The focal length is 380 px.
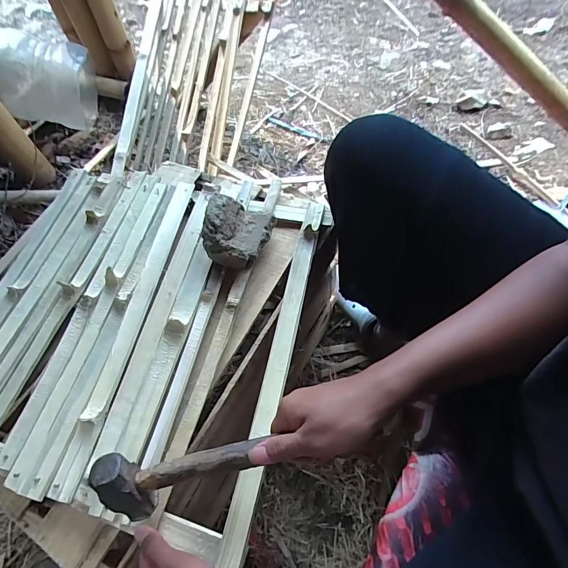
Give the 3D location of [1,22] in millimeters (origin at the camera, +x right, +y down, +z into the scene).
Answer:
(-1335, -1227, 1773)

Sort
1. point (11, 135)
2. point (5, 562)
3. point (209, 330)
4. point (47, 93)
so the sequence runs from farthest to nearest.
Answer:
point (47, 93) → point (11, 135) → point (5, 562) → point (209, 330)

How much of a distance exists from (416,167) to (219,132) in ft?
2.13

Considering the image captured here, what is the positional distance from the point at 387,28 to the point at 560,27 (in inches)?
22.47

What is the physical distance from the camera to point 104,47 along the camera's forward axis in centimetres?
117.5

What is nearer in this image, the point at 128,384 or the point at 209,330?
the point at 128,384

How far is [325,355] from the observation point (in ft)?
2.83

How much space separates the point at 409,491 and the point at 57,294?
56.2 cm

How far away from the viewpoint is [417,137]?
1.525 feet

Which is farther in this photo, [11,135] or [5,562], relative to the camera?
[11,135]

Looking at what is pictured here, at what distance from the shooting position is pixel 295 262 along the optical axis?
552 millimetres

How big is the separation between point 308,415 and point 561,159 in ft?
3.91

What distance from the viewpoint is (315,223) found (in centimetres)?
57.9

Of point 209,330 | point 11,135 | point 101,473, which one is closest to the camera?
point 101,473

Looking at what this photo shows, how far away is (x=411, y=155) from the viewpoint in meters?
0.48

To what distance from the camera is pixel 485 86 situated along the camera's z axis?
1.31 meters

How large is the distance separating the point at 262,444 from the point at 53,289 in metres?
0.41

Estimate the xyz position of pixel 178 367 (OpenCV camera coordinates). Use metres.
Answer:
(-0.137, 0.109, 0.471)

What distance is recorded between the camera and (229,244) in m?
0.52

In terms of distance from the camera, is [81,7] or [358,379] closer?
[358,379]

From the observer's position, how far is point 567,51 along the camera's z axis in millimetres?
1381

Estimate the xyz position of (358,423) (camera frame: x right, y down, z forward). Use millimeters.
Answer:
(62, 121, 323)

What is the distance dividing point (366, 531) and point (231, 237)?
53.4 centimetres
